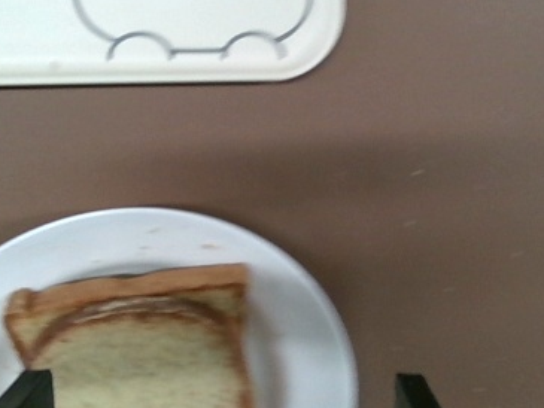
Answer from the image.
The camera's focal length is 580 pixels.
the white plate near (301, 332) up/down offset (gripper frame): Down: 0.04m.
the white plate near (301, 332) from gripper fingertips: 0.14m.
